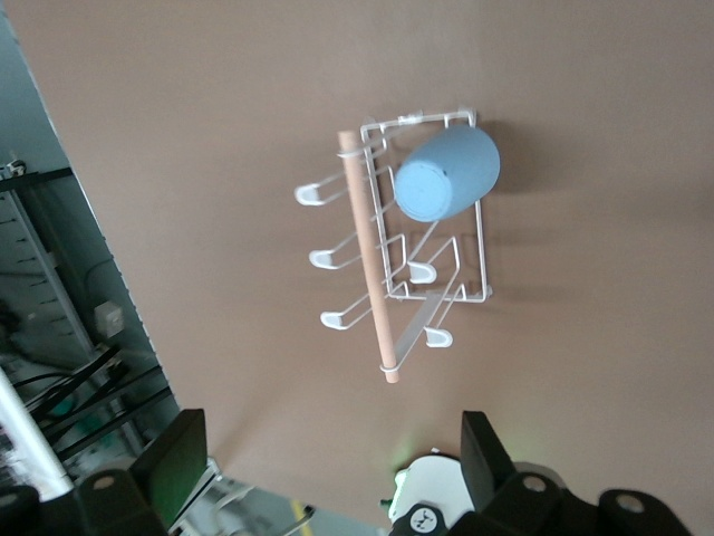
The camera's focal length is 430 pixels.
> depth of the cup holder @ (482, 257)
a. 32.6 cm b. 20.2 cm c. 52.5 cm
c
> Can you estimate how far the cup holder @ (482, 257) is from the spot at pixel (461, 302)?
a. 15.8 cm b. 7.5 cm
b
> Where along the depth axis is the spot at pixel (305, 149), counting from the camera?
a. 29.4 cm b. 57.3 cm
b
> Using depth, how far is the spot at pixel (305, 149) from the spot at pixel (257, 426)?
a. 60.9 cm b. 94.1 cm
a
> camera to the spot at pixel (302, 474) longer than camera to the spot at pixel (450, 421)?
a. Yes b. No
a
